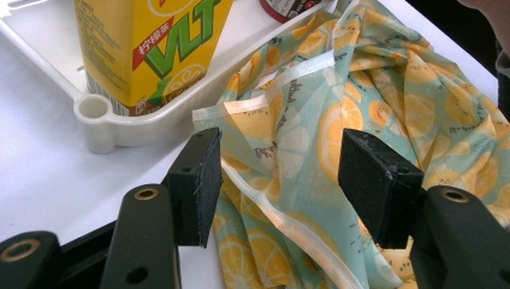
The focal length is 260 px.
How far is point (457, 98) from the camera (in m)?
0.23
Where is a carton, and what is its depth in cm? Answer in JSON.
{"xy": [149, 39], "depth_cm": 11.5}
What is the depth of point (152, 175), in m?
0.16
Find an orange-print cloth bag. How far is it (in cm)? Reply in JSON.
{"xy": [392, 77], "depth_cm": 28.5}
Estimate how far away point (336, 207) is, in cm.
10.5
